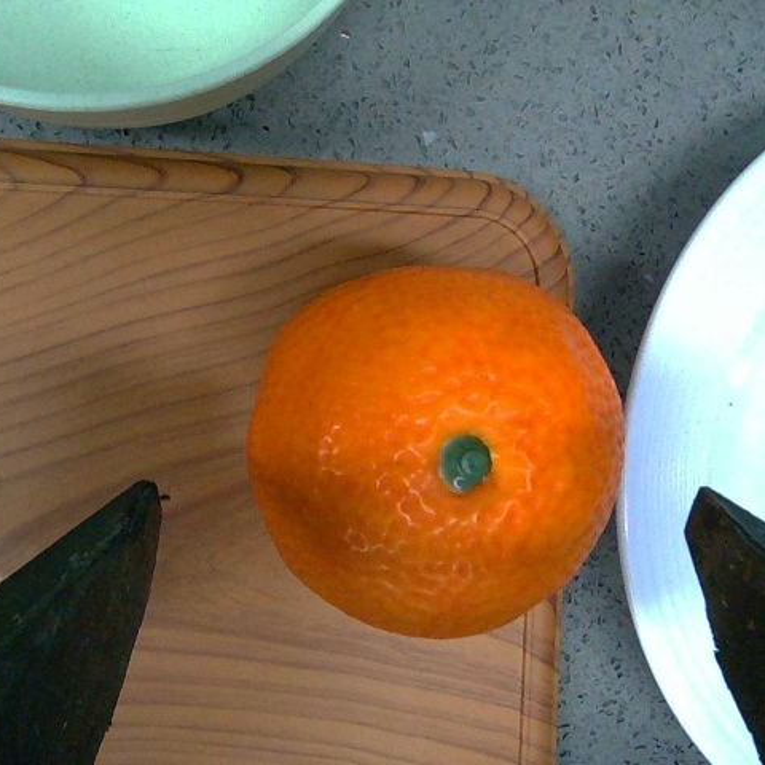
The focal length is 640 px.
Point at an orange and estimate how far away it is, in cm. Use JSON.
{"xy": [435, 434], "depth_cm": 10.1}
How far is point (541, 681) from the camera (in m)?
0.180
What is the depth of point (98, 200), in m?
0.158
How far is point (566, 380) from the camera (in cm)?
10.6
